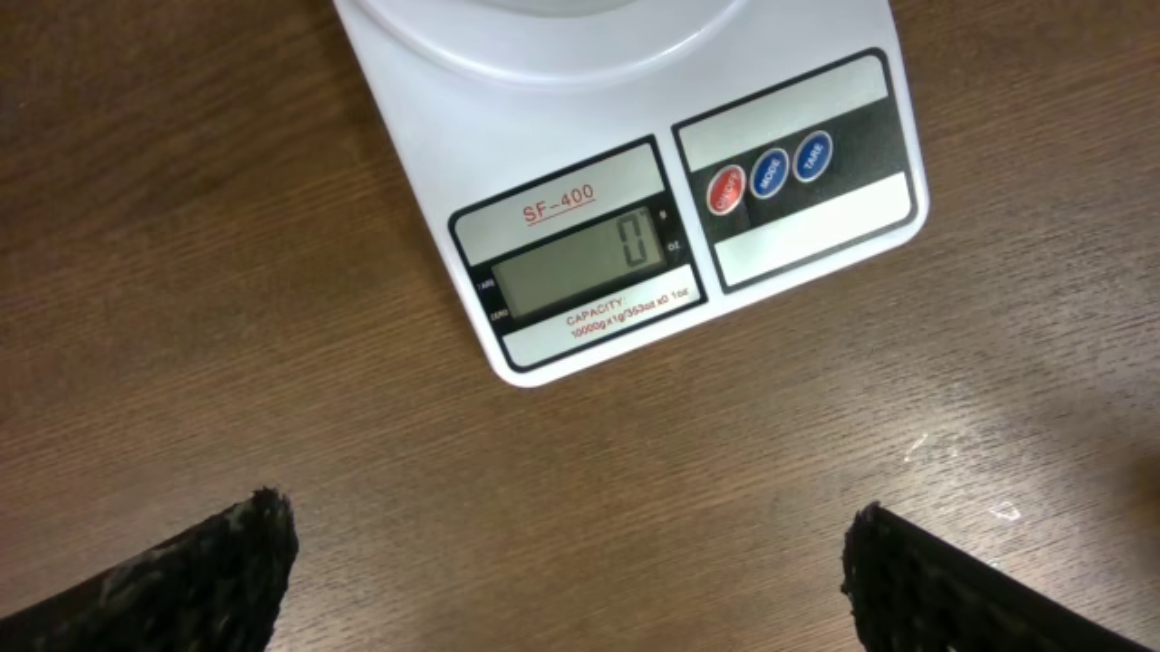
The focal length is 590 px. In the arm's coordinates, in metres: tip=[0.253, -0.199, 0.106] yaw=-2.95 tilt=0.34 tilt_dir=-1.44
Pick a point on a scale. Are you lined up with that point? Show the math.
Scale: at (658, 145)
Where the gripper would land: (570, 385)
Error right in the image ~ 0.026 m
Error up in the image ~ 0.080 m
Image right, in the arm's axes = (cos(yaw), sin(yaw)) = (cos(-2.95), sin(-2.95)) = (-0.982, -0.190)
Image up, in the arm's axes = (-sin(yaw), cos(yaw)) = (0.190, -0.982)
Move = error right * image right + error up * image up = 0.026 * (-0.982, -0.190) + 0.080 * (0.190, -0.982) = (-0.010, -0.084) m
Target = tip + move = (0.253, -0.199) + (-0.010, -0.084) = (0.243, -0.283) m
Length of the move = sqrt((-0.010)**2 + (-0.084)**2) = 0.085 m
Lined up (within 0.02 m)? 0.085 >= 0.02, so no
